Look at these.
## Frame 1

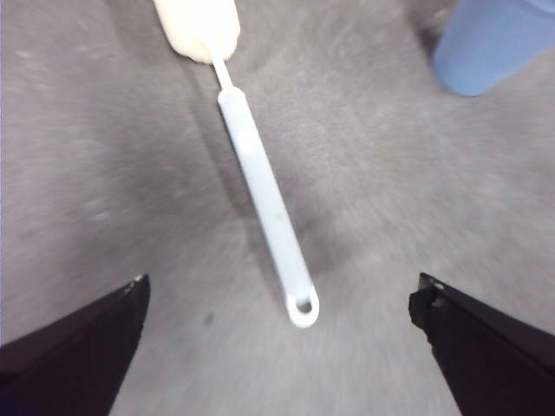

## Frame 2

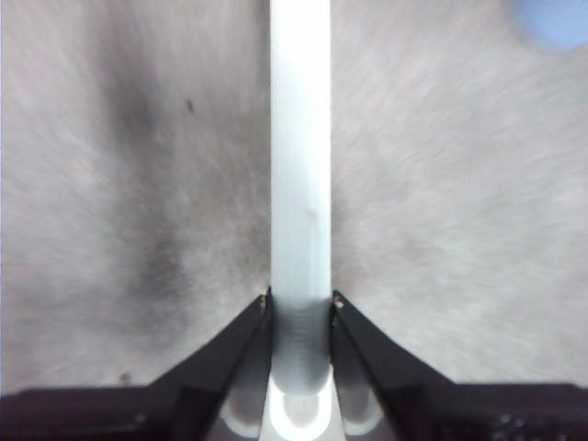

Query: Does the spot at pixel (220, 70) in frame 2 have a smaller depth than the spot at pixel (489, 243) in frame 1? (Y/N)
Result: Y
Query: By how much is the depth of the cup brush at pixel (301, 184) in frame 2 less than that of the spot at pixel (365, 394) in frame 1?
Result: 0.126 meters
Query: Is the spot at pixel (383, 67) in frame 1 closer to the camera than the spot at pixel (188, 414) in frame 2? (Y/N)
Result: N
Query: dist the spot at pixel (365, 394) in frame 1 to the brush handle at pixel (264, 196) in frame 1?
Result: 0.139 meters
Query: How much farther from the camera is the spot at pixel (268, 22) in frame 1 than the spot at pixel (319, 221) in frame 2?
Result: 0.208 meters
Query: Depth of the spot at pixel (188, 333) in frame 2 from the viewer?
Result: 0.178 meters
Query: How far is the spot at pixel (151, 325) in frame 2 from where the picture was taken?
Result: 0.176 meters
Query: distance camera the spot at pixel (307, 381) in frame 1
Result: 0.241 meters
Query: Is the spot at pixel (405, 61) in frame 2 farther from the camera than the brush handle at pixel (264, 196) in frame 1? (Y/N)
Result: N
